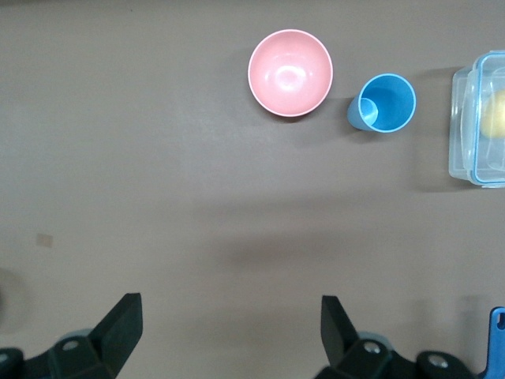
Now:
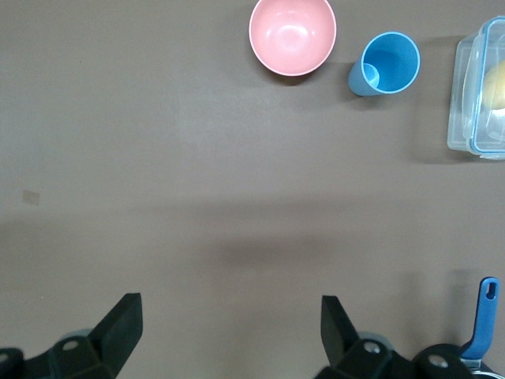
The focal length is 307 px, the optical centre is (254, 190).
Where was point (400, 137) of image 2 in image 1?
[401, 168]
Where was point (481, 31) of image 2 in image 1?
[475, 67]
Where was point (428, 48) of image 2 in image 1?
[425, 81]
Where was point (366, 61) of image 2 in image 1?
[365, 96]
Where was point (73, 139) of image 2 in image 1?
[83, 182]
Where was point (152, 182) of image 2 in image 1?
[160, 221]
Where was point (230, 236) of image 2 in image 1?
[238, 270]
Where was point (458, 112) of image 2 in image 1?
[458, 142]
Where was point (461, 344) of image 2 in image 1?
[476, 372]
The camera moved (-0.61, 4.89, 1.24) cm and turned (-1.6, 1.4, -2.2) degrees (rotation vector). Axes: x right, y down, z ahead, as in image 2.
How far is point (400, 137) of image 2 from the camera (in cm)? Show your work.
Same point in image 1: (401, 168)
Lens distortion: small
With the camera's turn undone = (401, 168) rotated by (1.6, -1.4, 2.2) degrees = (393, 165)
Shift in y = 165 - 137 = 28 px
Pixels from centre = 165 - 190 = -25 px
Depth = (focal length * move down - pixels from centre * move ahead) / shift = (307 * 4.89 - (-25) * 1.24) / 28 = (1501.23 - (-31)) / 28 = 1532.23 / 28 = 54.7 cm
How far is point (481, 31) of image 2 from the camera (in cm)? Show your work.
Same point in image 1: (475, 67)
Lens distortion: small
With the camera's turn undone = (475, 67) rotated by (1.6, -1.4, 2.2) degrees = (471, 68)
Shift in y = 68 - 31 = 37 px
Pixels from centre = 68 - 190 = -122 px
Depth = (focal length * move down - pixels from centre * move ahead) / shift = (307 * 4.89 - (-122) * 1.24) / 37 = (1501.23 - (-151.28)) / 37 = 1652.51 / 37 = 44.7 cm
